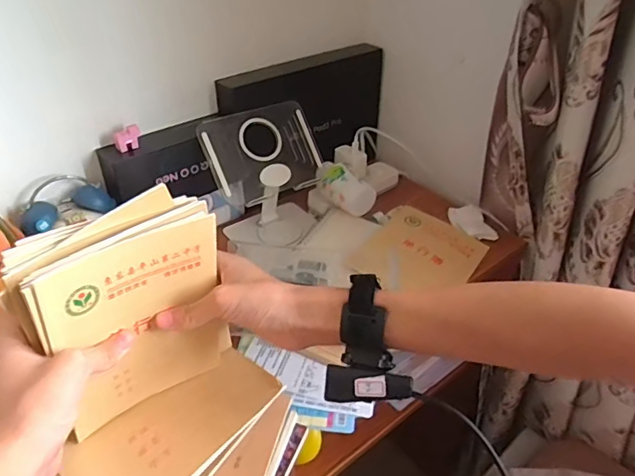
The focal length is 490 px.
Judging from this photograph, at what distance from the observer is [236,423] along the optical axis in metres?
0.460

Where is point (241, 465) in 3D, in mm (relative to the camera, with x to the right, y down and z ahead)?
(-69, 206, 449)

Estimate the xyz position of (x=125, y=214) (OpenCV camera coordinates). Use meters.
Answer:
(-0.149, -0.018, 0.381)

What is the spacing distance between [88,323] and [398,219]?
490 millimetres

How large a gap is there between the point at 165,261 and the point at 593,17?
1.560ft

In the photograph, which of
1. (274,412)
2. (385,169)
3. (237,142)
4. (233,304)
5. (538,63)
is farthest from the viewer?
(385,169)

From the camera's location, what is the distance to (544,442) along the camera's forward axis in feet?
2.680

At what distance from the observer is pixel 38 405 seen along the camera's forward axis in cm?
32.3

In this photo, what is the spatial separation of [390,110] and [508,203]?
31.7cm

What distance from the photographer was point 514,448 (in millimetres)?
845

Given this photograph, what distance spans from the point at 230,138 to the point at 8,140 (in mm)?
518

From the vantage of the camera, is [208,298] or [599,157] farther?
[599,157]

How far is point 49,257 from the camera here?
13.74 inches

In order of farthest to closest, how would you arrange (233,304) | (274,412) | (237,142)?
(237,142) → (274,412) → (233,304)

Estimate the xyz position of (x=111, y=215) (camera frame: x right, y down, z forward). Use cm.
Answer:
(-15.9, -1.7, 37.6)

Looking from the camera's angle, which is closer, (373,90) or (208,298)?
(208,298)

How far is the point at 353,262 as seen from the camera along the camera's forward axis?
646 millimetres

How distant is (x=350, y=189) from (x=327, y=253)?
0.120 m

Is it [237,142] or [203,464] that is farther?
[237,142]

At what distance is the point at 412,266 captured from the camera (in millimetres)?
659

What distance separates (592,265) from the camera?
23.89 inches

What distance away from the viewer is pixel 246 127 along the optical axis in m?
0.696

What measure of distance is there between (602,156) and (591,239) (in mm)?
101
